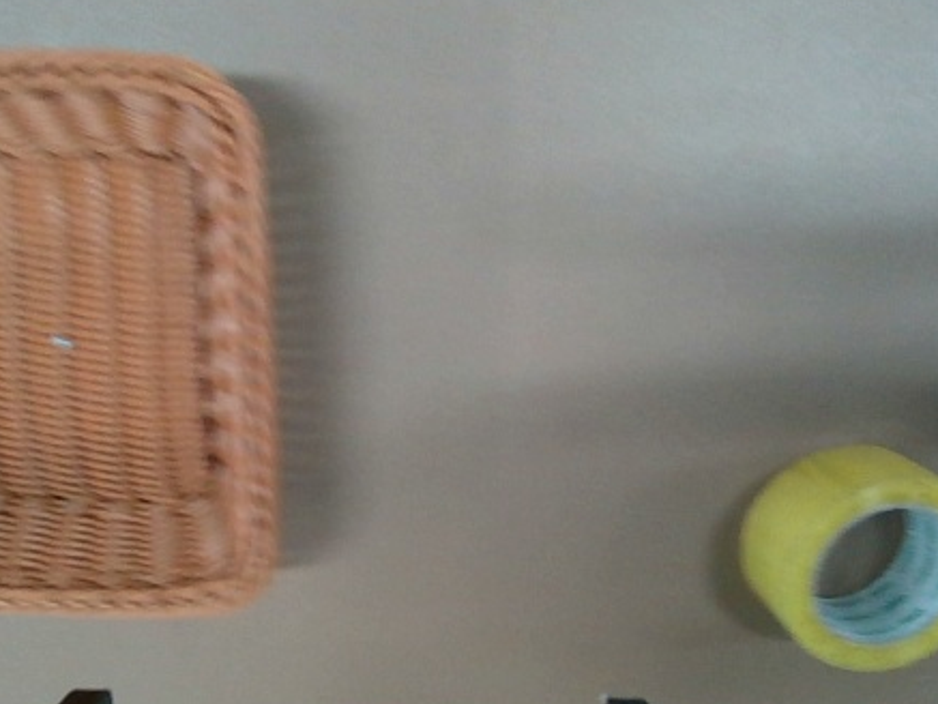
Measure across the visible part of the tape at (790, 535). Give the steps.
Physical span ≈ 10.9 cm
Edge pixels: (811, 653), (918, 465)
Span in the image = √((918 - 811)² + (653 - 465)²) = 216 px
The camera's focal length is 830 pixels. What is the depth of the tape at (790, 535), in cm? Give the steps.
Distance = focal length · physical span / span in the image = 830 · 10.9 / 216 = 41.9 cm
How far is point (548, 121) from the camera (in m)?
0.39
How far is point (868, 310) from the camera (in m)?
0.42
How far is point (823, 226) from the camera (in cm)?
40.6
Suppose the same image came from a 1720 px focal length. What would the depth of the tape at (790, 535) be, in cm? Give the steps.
Distance = focal length · physical span / span in the image = 1720 · 10.9 / 216 = 86.8 cm
